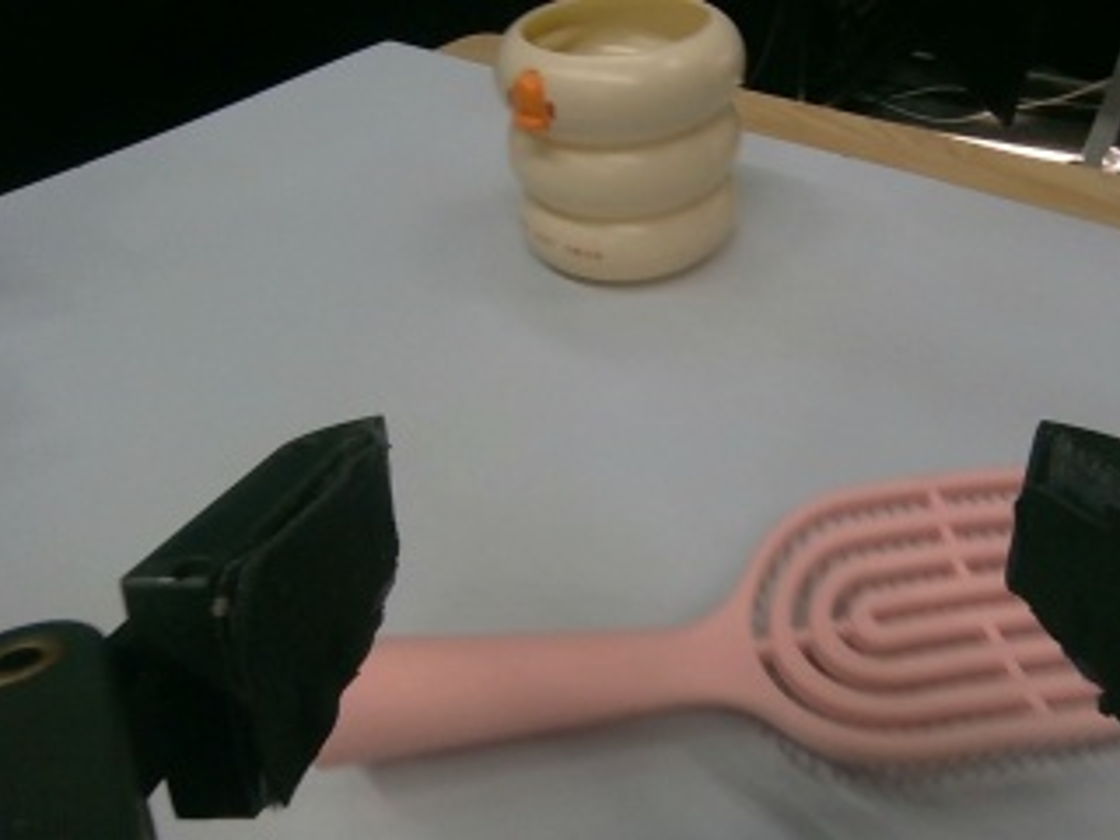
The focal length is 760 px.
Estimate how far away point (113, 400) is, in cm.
30.9
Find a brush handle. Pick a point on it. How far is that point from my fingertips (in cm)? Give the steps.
Where the fingertips would meet: pixel (685, 463), depth ≈ 11.2 cm
Brush handle: pixel (442, 691), depth ≈ 18.0 cm
Ahead = object depth - fingertip depth = 18.0 - 11.2 = 6.8 cm
Right of the fingertips ≈ -5.2 cm
Down from the fingertips ≈ 5.8 cm
Distance = √(ahead² + right² + down²) = √(6.8² + (-5.2)² + 5.8²) = 10.3 cm
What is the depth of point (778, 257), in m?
0.352
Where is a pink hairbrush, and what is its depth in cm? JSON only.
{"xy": [869, 642], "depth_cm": 18.1}
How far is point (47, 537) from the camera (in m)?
0.260
